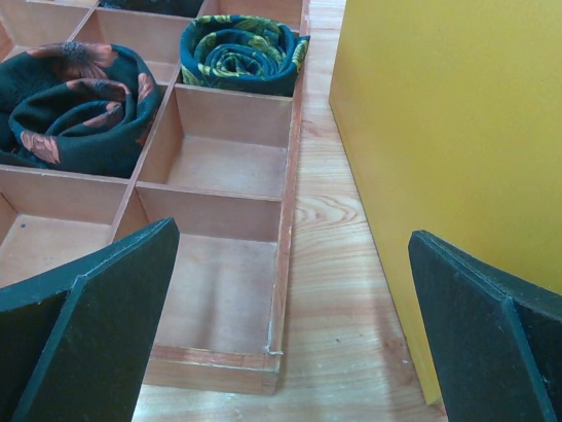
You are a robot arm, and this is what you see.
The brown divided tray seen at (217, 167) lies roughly 15 centimeters from the fingertips.
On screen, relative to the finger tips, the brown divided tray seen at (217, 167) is higher.
